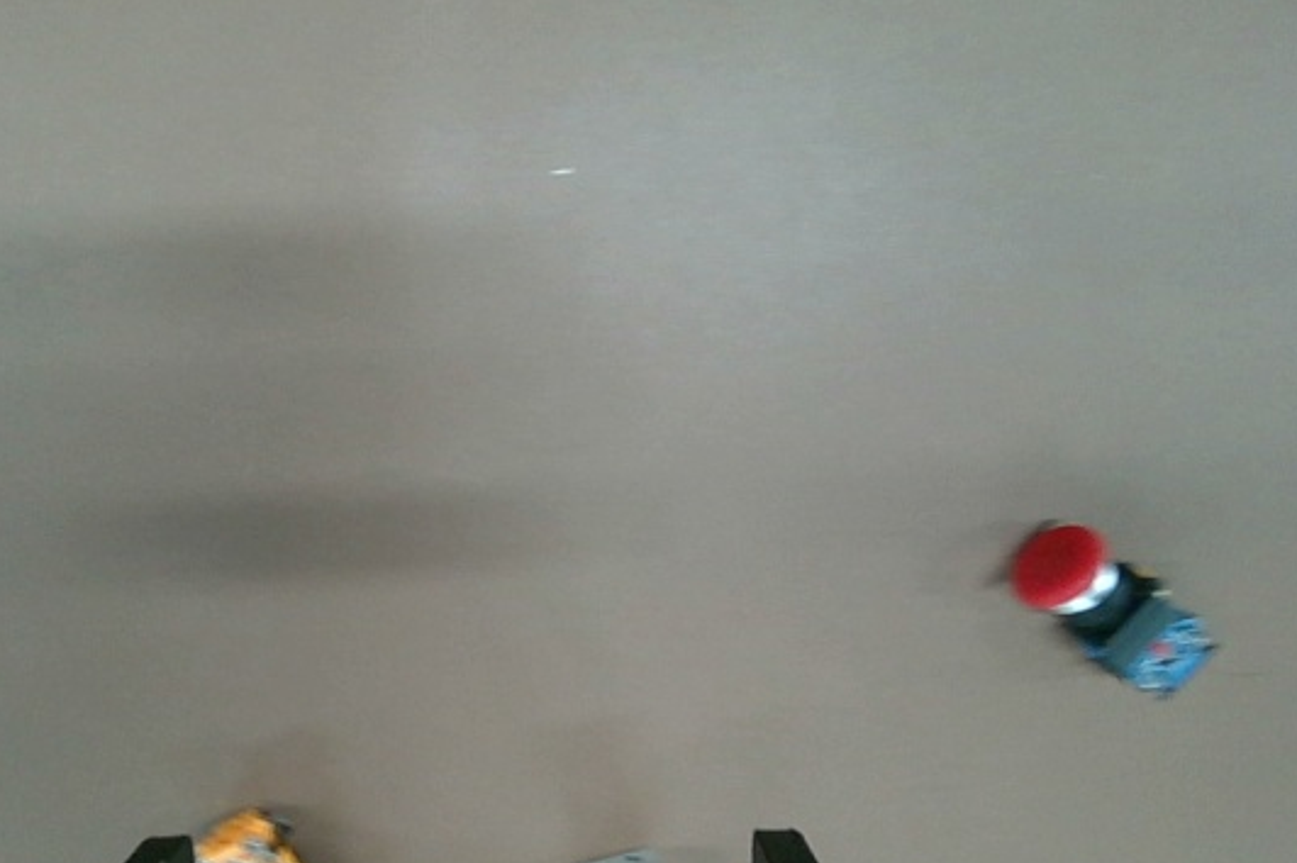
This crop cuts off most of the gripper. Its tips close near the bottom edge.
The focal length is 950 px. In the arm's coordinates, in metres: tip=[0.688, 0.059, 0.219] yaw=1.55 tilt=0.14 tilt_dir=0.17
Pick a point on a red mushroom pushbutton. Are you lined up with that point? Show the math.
Red mushroom pushbutton: pixel (1064, 574)
Going straight down, the gripper lands at: (488, 516)
Offset right in the picture ≈ 0.227 m
Offset up in the picture ≈ -0.022 m
Picture right, in the arm's axes = (cos(yaw), sin(yaw)) = (cos(1.55), sin(1.55)) = (0.021, 1.000)
Picture up, in the arm's axes = (-sin(yaw), cos(yaw)) = (-1.000, 0.021)
Move = offset right × picture right + offset up × picture up = 0.227 × (0.021, 1.000) + (-0.022) × (-1.000, 0.021) = (0.027, 0.227) m
Goal = tip + move = (0.688, 0.059) + (0.027, 0.227) = (0.715, 0.286) m
Distance to move = √(0.027² + 0.227²) = 0.229 m
Lined up (within 0.02 m)? 0.229 ≥ 0.02, so no
